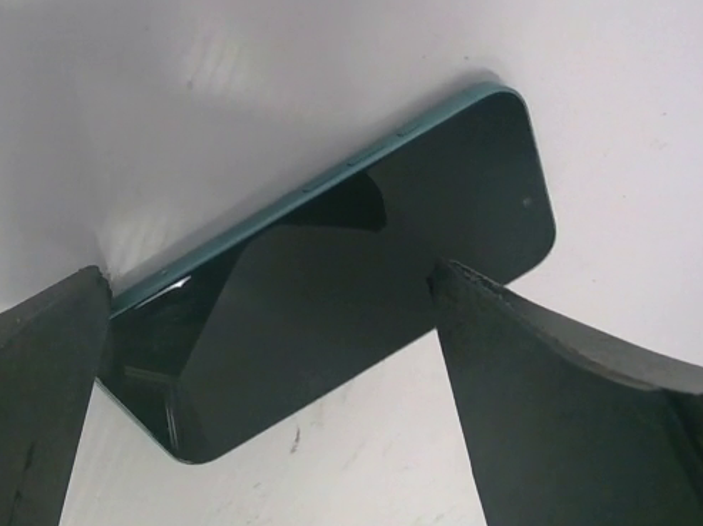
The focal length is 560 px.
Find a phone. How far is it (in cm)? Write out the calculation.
Location: (291, 302)
Edge pixels: (121, 404), (537, 156)
Apparent size = sqrt((537 - 121)^2 + (404 - 156)^2) = 484 px
Actual size: about 14.9 cm
Distance from the camera = focal length * actual size / apparent size = 560 * 14.9 / 484 = 17.2 cm
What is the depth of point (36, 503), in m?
0.105
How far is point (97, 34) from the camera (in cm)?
12.8
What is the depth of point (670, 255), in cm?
23.0
